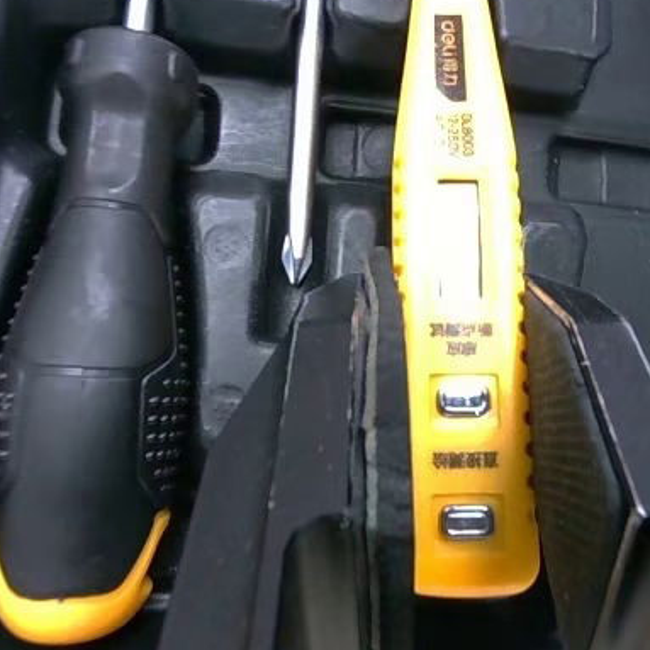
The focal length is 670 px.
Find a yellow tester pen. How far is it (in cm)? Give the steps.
Location: (459, 172)
Opposite edges: (392, 236), (521, 229)
Span in pixels = sqrt((521 - 392)**2 + (236 - 229)**2) = 129 px
Physical span ~ 1.8 cm
Distance = focal length * physical span / span in pixels = 670 * 1.8 / 129 = 9.3 cm
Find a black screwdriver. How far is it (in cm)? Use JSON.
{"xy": [100, 374], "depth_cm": 8.8}
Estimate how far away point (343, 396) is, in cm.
6.5
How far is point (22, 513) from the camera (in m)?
0.08
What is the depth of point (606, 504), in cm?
6.1
